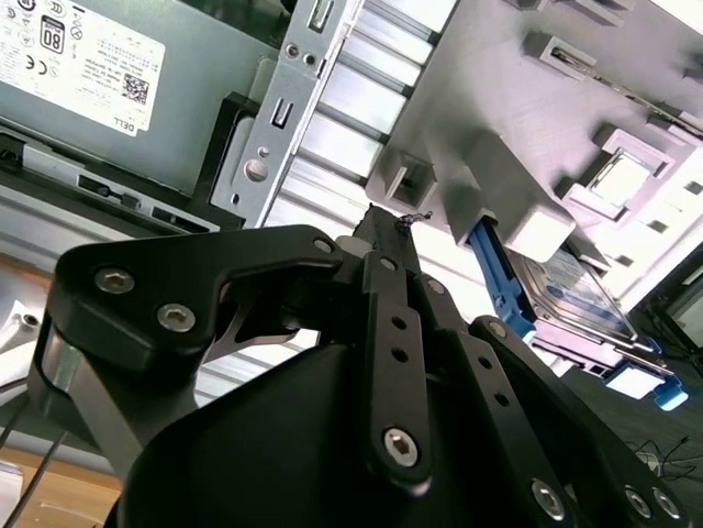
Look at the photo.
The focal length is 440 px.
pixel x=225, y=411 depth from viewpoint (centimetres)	6.5
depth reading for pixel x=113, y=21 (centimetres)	16.6
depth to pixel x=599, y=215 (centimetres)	34.9
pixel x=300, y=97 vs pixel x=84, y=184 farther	pixel x=84, y=184
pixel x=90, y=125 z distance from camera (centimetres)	18.7
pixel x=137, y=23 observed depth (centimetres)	16.6
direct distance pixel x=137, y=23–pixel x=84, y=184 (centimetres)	7.3
